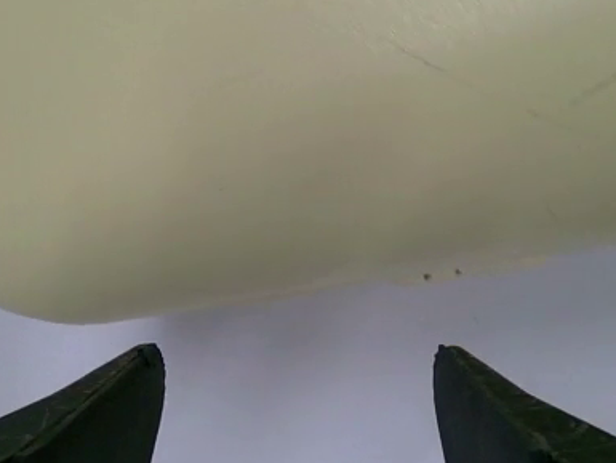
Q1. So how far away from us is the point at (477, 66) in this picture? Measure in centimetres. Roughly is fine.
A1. 17

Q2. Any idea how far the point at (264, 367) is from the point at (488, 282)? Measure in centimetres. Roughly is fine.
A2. 18

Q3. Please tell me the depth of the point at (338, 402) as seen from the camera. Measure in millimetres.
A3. 440

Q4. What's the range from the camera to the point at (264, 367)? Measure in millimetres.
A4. 466

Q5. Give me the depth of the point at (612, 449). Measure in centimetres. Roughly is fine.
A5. 8

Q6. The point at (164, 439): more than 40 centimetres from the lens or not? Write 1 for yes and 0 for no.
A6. 1

